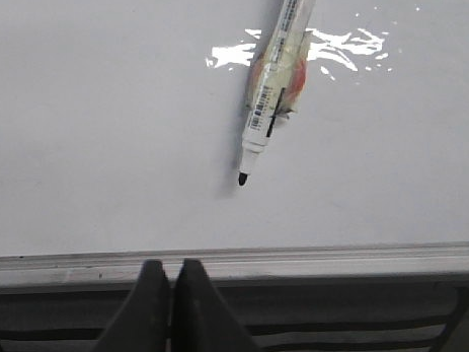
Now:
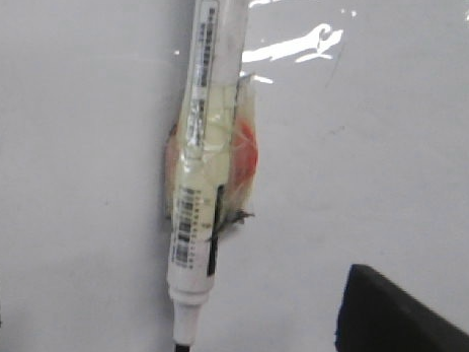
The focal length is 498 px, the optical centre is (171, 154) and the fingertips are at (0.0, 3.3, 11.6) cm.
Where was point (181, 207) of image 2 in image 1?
[259, 96]
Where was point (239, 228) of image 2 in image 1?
[285, 122]
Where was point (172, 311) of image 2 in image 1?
[240, 157]
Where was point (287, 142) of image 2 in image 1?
[323, 77]
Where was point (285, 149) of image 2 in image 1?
[321, 81]
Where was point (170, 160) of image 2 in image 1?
[255, 72]
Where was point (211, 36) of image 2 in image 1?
[295, 4]
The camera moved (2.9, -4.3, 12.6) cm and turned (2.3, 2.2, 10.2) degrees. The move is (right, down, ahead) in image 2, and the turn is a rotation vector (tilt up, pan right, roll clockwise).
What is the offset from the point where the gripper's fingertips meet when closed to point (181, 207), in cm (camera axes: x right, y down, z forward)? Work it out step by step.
Match in image 1: (259, 96)
Lens distortion: small
With the camera's turn undone = (259, 96) rotated by (-2.3, -2.2, -10.2) degrees = (229, 104)
Parallax in y = 104 - 207 = -103 px
Pixels from centre = 104 - 154 = -50 px
Depth = (focal length · move down - pixels from centre · move ahead) / parallax = (498 · (-4.3) - (-50) · 12.6) / (-103) = (-2141.4 - (-630)) / (-103) = -1511.4 / (-103) = 14.7 cm
Right of the camera = (x - centre x) · depth / focal length = (181 - 171) · 14.7 / 498 = 0.3 cm
Down from the camera = (y - centre y) · depth / focal length = (207 - 154) · 14.7 / 498 = 1.6 cm
From the fingertips = (right, down, depth) - fingertips = (0.3, 1.6, 14.7) - (0.0, 3.3, 11.6) = (0.3, -1.7, 3.1) cm
Would the fingertips close on that exact spot? no
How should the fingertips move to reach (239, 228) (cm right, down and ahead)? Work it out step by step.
Match in image 1: (285, 122)
Lens distortion: small
With the camera's turn undone = (285, 122) rotated by (-2.3, -2.2, -10.2) degrees = (259, 124)
Parallax in y = 124 - 228 = -104 px
Pixels from centre = 124 - 154 = -30 px
Depth = (focal length · move down - pixels from centre · move ahead) / parallax = (498 · (-4.3) - (-30) · 12.6) / (-104) = (-2141.4 - (-378)) / (-104) = -1763.4 / (-104) = 17.0 cm
Right of the camera = (x - centre x) · depth / focal length = (239 - 171) · 17.0 / 498 = 2.3 cm
Down from the camera = (y - centre y) · depth / focal length = (228 - 154) · 17.0 / 498 = 2.5 cm
From the fingertips = (right, down, depth) - fingertips = (2.3, 2.5, 17.0) - (0.0, 3.3, 11.6) = (2.3, -0.8, 5.4) cm
Would the fingertips close on that exact spot? no
